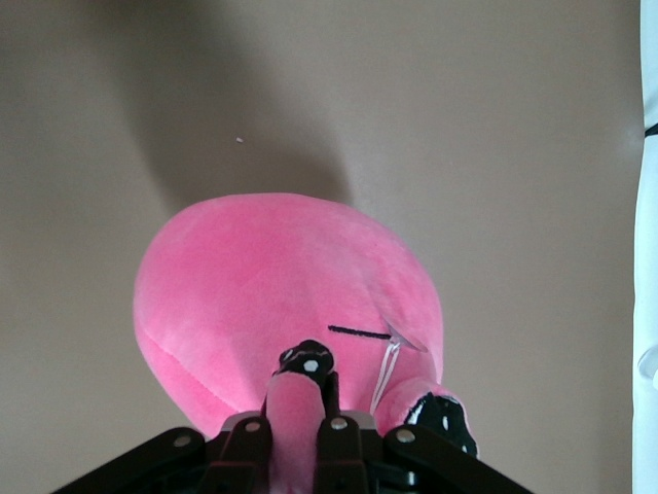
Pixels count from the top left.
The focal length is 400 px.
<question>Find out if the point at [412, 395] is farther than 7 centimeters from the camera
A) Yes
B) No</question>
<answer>A</answer>
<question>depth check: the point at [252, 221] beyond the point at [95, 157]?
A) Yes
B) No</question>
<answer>B</answer>
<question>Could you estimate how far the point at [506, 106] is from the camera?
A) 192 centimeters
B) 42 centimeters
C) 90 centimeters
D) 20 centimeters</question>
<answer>B</answer>
